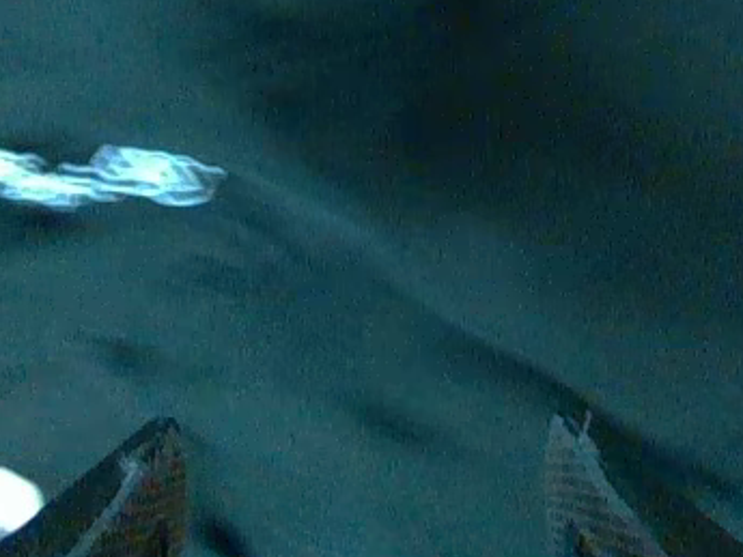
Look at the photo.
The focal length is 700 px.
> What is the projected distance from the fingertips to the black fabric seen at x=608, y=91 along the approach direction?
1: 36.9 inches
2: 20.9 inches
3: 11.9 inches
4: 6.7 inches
4: 6.7 inches
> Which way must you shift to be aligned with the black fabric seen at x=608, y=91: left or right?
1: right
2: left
1: right
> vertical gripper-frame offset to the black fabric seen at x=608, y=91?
up: 0.4 inches
